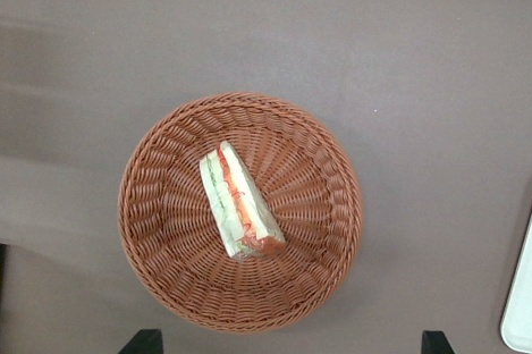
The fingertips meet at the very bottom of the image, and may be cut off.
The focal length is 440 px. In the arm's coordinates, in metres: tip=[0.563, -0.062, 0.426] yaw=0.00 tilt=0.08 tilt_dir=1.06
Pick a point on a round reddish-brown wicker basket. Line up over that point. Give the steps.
Round reddish-brown wicker basket: at (168, 259)
Spot straight below the gripper: (304, 207)
Error right in the picture ~ -0.176 m
Error up in the picture ~ -0.064 m
Picture right, in the arm's axes = (cos(yaw), sin(yaw)) = (cos(0.00), sin(0.00)) = (1.000, 0.000)
Picture up, in the arm's axes = (-sin(yaw), cos(yaw)) = (0.000, 1.000)
Move = error right * picture right + error up * picture up = -0.176 * (1.000, 0.000) + (-0.064) * (0.000, 1.000) = (-0.176, -0.064) m
Target = tip + move = (0.563, -0.062) + (-0.176, -0.064) = (0.387, -0.126) m
Length of the move = sqrt((-0.176)**2 + (-0.064)**2) = 0.187 m
Lined up already (within 0.02 m)? 0.187 >= 0.02, so no
